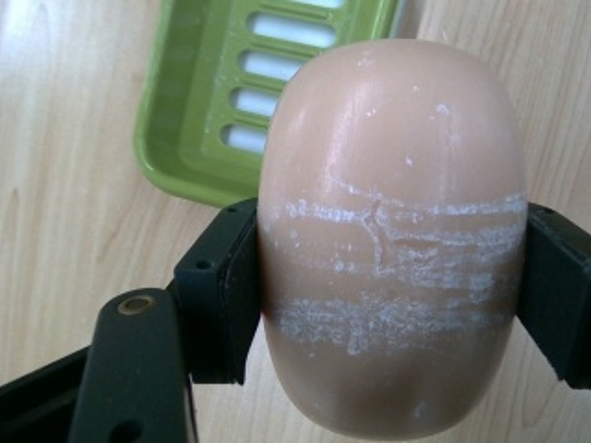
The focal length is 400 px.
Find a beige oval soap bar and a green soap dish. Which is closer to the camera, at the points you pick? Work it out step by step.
Beige oval soap bar: pixel (394, 183), depth ≈ 7.4 cm
Green soap dish: pixel (233, 47), depth ≈ 17.9 cm
Compare the depths: 7.4 < 17.9
Closer: beige oval soap bar
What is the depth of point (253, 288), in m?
0.09
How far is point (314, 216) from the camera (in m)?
0.08
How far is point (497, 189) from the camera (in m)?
0.08
